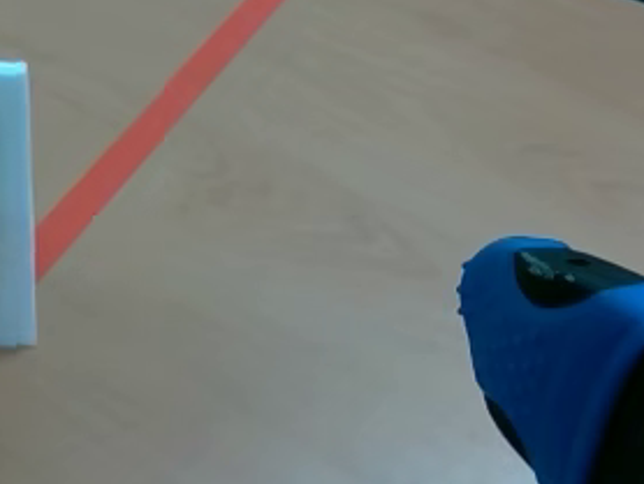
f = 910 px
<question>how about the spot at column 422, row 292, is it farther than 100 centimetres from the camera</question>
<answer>no</answer>
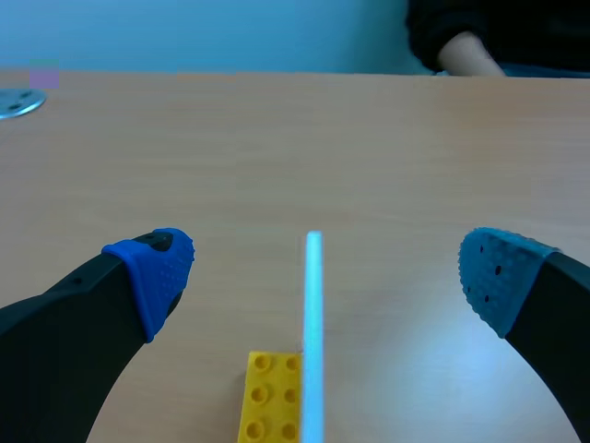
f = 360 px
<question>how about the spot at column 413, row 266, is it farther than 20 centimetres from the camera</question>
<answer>yes</answer>
